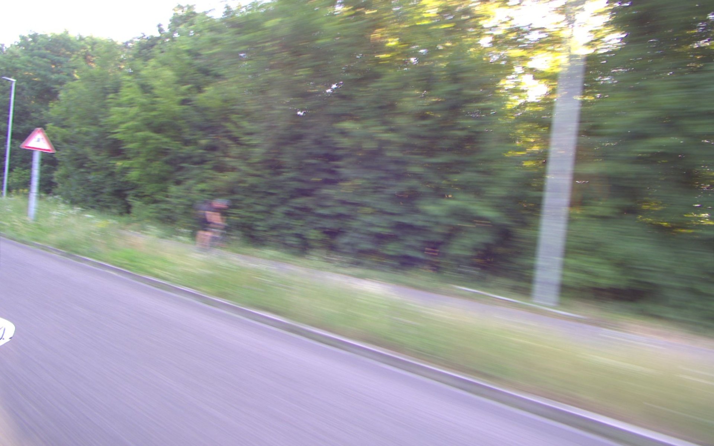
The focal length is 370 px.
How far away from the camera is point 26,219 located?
12185mm

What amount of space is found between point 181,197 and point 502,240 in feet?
39.0

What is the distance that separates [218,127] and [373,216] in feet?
41.1

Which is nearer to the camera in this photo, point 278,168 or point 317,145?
point 317,145

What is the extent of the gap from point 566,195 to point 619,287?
281 cm

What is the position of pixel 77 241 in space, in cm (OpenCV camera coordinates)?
(-765, 22, 998)

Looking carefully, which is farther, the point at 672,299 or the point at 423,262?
the point at 423,262

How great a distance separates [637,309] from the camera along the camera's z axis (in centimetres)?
809

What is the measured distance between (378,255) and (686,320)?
739 centimetres

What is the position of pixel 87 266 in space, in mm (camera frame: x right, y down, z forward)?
(-6191, 735, 8393)

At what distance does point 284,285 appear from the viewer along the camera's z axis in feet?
22.7

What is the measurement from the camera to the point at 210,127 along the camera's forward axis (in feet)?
57.0

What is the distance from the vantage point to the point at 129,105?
1608 cm

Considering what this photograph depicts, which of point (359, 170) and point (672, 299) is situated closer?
point (672, 299)

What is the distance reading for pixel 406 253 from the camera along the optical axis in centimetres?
1067

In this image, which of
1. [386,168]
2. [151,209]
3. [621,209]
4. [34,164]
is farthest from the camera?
[34,164]

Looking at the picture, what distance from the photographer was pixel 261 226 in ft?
43.3

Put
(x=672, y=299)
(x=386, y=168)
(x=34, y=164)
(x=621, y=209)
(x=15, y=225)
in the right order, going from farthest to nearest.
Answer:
(x=34, y=164) → (x=15, y=225) → (x=386, y=168) → (x=621, y=209) → (x=672, y=299)

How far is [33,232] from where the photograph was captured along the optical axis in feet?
36.9

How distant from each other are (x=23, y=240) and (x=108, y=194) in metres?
9.79

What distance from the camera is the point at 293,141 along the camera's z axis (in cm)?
1386

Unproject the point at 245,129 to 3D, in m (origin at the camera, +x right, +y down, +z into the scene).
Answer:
(-3.62, -3.20, 11.79)

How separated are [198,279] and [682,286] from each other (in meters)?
9.89
